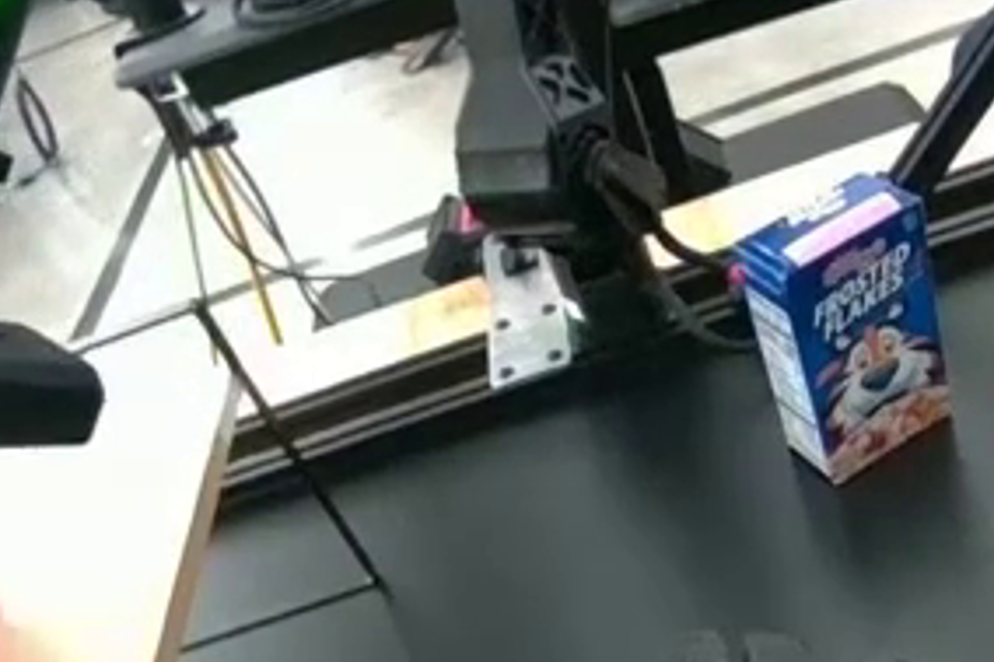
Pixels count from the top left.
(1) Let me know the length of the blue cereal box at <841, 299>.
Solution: 129 millimeters
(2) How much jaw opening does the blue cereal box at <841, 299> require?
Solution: 79 millimeters
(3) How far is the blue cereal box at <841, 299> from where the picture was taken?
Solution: 485 millimeters
